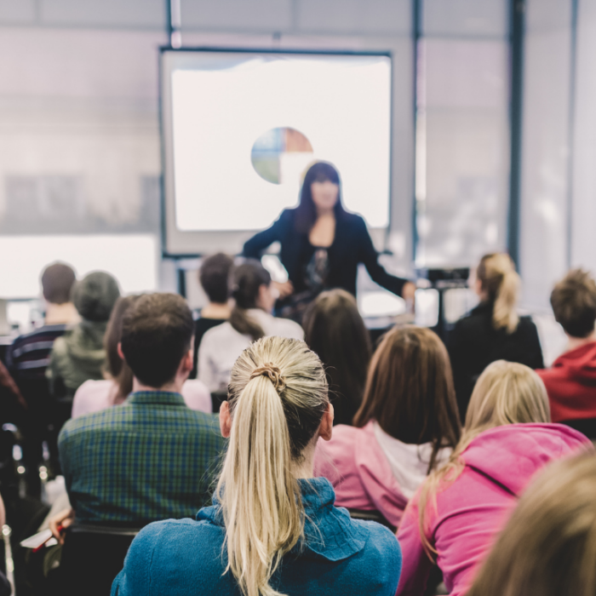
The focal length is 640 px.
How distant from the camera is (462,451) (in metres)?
1.33

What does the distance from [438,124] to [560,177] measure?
1166mm

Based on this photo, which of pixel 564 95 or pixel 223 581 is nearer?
pixel 223 581

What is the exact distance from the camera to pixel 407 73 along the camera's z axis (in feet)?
18.6

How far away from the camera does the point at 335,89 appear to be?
5133 mm

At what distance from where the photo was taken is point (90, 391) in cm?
197

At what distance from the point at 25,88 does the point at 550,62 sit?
433 centimetres

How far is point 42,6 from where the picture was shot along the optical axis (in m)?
5.07

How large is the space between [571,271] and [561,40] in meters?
3.69

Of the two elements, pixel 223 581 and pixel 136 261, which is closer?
pixel 223 581

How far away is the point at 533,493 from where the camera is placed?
0.44m

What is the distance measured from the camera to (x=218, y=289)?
2.73 m

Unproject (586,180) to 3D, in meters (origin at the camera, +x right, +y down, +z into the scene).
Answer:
(2.27, -0.92, 5.02)

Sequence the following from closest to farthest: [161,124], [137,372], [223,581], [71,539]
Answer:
[223,581] → [71,539] → [137,372] → [161,124]

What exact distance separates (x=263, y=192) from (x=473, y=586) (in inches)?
188

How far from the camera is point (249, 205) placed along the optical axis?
5.11 m

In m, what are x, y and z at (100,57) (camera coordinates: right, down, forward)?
(-1.62, -1.97, 5.21)

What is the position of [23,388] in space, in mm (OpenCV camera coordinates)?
(-1262, 417, 2930)

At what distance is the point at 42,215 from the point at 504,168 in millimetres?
4134

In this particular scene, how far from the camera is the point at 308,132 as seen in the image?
5.17m

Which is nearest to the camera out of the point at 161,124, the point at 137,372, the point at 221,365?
the point at 137,372

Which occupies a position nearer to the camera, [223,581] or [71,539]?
[223,581]

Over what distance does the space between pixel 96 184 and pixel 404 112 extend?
2748 millimetres
